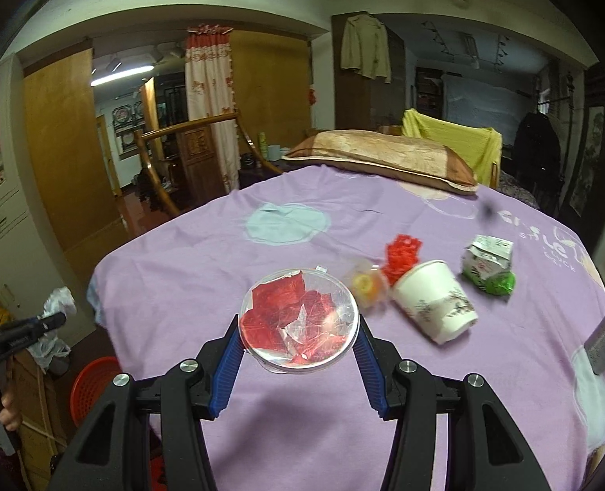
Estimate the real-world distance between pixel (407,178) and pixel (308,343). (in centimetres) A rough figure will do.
64 centimetres
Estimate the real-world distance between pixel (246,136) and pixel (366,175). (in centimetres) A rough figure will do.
74 centimetres
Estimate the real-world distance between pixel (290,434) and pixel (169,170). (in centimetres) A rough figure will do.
365 centimetres
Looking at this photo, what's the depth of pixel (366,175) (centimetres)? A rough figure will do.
66 centimetres
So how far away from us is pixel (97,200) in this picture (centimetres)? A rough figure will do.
115 centimetres
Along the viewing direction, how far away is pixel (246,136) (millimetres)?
1113 millimetres
